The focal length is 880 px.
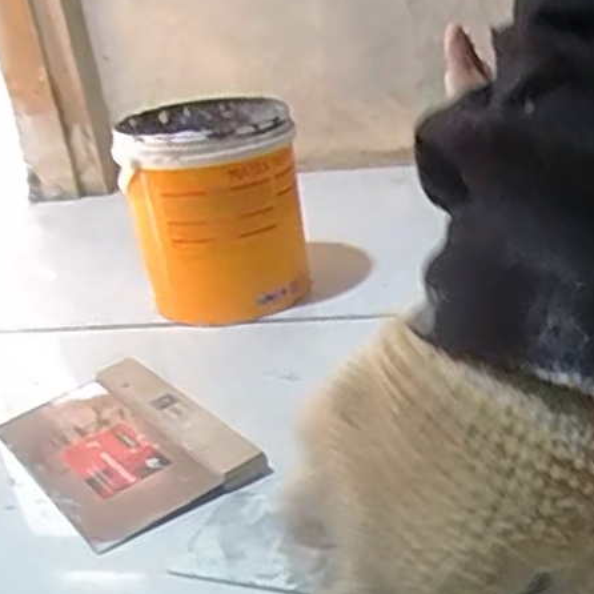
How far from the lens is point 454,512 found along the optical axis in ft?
0.719

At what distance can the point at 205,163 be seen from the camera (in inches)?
29.06

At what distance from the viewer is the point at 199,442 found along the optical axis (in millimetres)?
585

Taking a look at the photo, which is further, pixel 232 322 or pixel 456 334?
pixel 232 322

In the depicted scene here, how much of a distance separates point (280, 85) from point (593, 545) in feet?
3.253

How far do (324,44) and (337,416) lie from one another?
3.069ft

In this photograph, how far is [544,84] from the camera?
0.241 metres

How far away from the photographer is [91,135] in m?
1.242

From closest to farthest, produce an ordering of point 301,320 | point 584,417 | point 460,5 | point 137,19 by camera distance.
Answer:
point 584,417, point 301,320, point 460,5, point 137,19

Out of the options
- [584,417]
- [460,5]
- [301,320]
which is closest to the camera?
[584,417]

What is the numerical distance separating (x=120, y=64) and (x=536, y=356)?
104.4 centimetres

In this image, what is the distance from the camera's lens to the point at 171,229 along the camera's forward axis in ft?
2.489

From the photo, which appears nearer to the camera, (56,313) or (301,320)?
(301,320)

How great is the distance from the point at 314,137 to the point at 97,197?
30.5cm

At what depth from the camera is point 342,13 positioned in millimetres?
1121

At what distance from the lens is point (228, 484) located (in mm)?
551

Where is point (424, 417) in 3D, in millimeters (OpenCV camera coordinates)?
(33, 31, 227)

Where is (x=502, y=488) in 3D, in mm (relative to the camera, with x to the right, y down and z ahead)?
(51, 48, 215)

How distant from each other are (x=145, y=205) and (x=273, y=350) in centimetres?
15.9

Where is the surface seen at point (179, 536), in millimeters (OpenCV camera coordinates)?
(-69, 140, 517)

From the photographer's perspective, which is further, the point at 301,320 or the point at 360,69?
the point at 360,69

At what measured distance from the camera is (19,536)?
1.767 feet

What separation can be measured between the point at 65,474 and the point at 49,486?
0.054 feet
